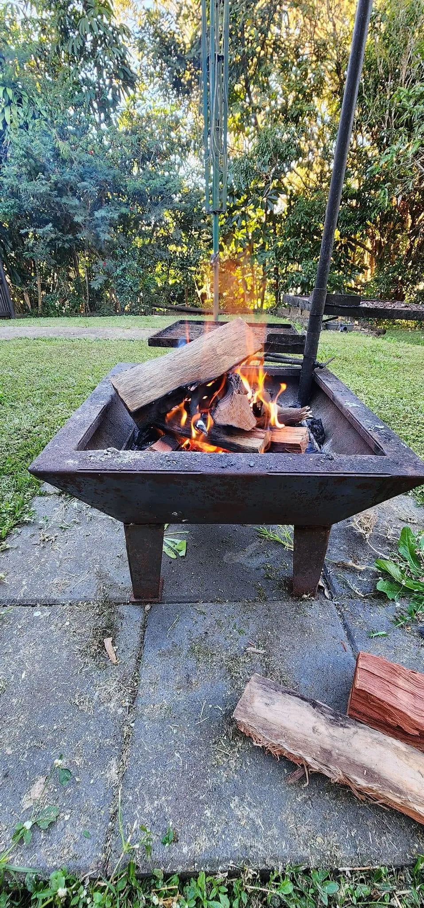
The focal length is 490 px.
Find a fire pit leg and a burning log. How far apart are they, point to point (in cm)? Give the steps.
Fire pit leg: pixel (144, 559), depth ≈ 99.0 cm
Burning log: pixel (187, 364), depth ≈ 102.8 cm
Gap in the image plane ≈ 40.9 cm
Depth gap = 102.8 − 99.0 = 3.8 cm
Total distance = √(gap in the image plane² + depth gap²) = √(40.9² + 3.8²) = 41.1 cm
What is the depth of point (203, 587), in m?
1.097
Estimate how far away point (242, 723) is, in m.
0.809
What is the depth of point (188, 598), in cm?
106.6
